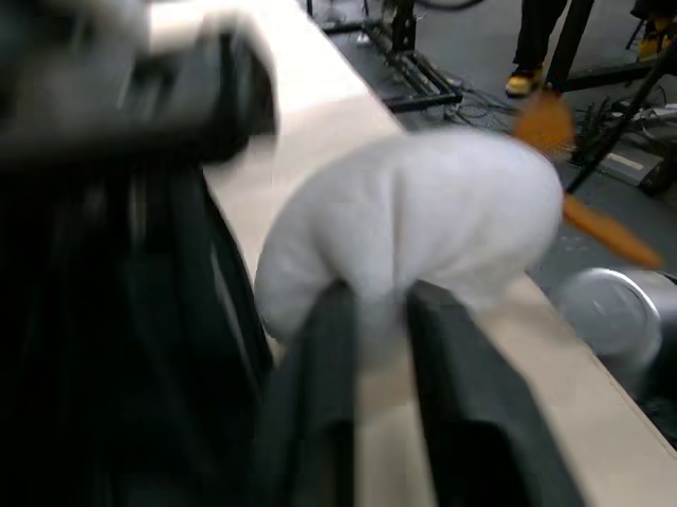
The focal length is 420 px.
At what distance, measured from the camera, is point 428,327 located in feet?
0.247

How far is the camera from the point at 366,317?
9.1cm

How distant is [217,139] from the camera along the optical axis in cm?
7.5

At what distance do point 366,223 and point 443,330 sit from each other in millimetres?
30

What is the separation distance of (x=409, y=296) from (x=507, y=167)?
40mm

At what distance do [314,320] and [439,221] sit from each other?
37mm

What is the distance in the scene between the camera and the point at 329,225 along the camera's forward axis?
0.095 meters

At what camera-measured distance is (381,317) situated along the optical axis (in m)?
0.092

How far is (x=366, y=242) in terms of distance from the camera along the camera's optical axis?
91 millimetres

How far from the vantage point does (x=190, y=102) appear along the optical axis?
0.076 metres

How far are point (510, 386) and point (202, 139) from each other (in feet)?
0.221

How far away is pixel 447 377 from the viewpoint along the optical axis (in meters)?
0.065

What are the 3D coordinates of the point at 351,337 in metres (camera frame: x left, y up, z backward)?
(-0.003, -0.015, -0.074)

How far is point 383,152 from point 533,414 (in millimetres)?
63

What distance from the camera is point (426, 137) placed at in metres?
0.100

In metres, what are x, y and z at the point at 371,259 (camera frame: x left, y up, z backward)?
(-0.008, -0.002, -0.090)

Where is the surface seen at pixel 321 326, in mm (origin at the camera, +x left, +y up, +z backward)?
(3, -14, -75)

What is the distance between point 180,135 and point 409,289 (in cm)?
5.5
